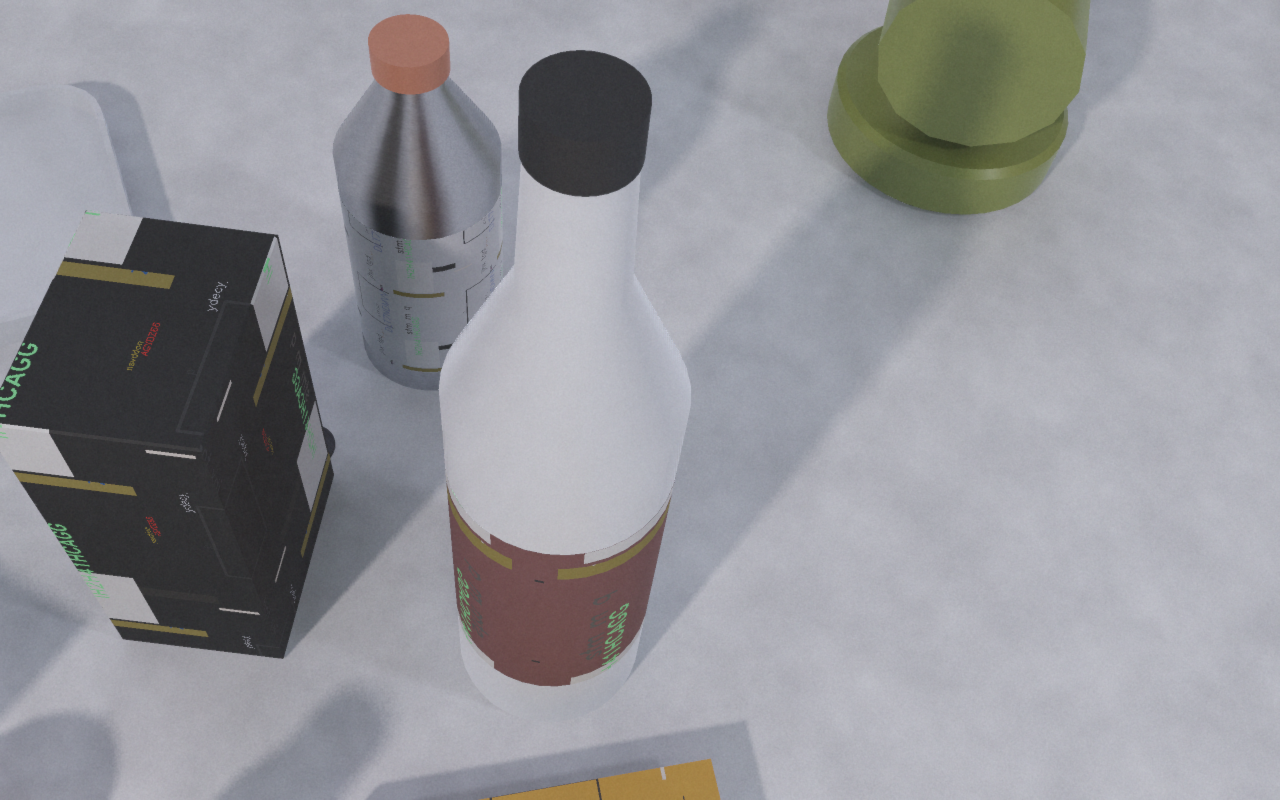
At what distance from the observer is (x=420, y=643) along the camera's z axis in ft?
1.684

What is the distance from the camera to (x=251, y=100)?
68.5 centimetres

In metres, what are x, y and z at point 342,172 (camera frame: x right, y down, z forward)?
(-0.119, -0.091, 0.487)

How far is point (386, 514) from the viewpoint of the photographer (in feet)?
1.791

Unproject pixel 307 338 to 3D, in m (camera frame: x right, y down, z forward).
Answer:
(-0.163, -0.030, 0.596)

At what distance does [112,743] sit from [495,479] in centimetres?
23.9

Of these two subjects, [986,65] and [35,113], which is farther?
[35,113]

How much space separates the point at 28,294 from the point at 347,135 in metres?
0.217

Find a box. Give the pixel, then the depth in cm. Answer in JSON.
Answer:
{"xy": [173, 431], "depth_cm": 37.2}

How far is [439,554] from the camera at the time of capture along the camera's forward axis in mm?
537

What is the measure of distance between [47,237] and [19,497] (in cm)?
15.0

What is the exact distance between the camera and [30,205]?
624 mm

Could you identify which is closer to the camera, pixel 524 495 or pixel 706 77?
pixel 524 495

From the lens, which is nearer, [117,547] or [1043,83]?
[117,547]

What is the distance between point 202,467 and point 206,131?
351 millimetres

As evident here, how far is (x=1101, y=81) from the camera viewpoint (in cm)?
75.9

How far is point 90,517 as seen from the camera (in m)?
0.413

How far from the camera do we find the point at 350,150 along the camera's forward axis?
0.483 m
